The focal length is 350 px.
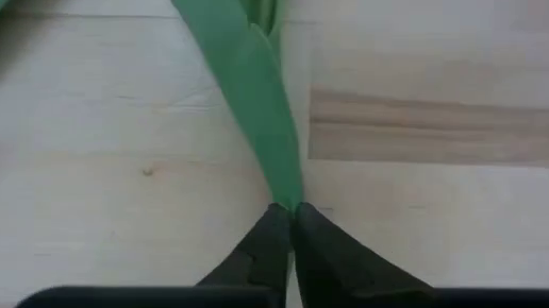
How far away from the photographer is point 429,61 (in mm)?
111

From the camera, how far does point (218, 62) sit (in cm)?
10.7

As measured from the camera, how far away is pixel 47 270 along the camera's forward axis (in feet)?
0.354

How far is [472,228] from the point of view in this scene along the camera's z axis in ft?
0.372

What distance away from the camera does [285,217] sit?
0.092 metres

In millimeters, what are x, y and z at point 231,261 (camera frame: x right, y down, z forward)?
(-8, 21, 67)

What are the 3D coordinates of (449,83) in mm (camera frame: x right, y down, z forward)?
(55, -22, 111)

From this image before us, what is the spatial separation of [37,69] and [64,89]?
0.011 m

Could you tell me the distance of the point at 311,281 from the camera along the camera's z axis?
0.078 metres

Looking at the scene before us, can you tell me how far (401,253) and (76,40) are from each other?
0.124 meters

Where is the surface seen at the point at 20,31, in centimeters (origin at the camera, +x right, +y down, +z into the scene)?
(-8.1, -3.9, 10.5)

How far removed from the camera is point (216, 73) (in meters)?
0.108

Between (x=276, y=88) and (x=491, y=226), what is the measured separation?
8.2cm

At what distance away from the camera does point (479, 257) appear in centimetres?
11.4

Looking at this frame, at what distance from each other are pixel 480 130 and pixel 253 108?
0.237 feet

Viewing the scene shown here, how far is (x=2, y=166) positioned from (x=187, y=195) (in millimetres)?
61

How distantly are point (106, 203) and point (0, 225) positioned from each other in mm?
36

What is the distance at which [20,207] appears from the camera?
10.7 cm
